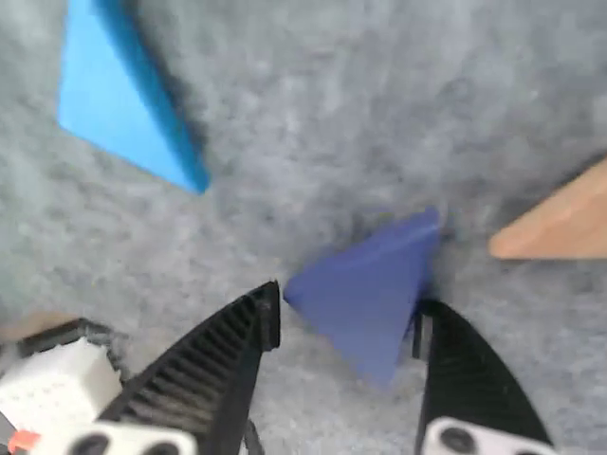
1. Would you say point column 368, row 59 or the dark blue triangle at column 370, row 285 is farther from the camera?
The dark blue triangle at column 370, row 285
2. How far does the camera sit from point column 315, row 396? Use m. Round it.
0.16 m
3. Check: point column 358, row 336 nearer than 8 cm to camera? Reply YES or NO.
NO
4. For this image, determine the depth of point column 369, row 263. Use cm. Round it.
11 cm
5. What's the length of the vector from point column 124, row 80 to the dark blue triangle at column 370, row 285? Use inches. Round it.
3 in
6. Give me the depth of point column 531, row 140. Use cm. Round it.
9 cm
